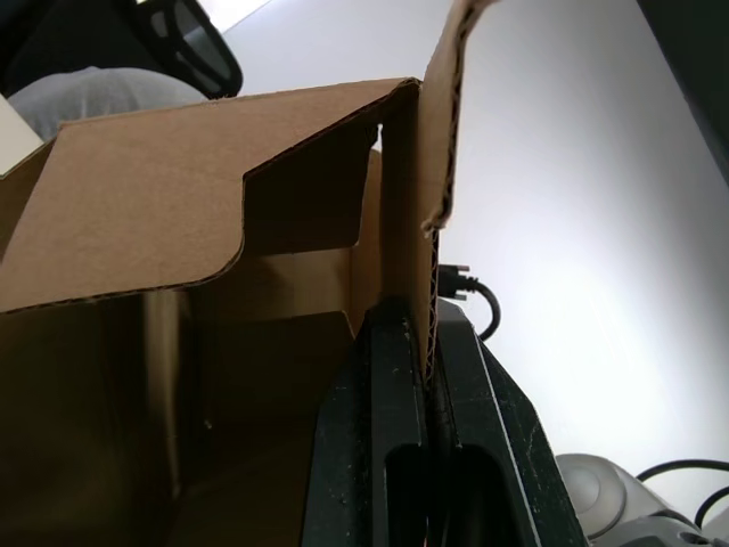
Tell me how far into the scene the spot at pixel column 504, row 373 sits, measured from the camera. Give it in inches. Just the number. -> 2.7
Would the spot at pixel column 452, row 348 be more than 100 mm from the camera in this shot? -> no
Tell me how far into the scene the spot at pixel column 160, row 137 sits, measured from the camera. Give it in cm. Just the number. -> 7.6
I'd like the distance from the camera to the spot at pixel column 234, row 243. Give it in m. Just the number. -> 0.064
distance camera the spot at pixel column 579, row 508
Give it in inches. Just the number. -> 11.0
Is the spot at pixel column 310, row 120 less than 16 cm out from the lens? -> yes
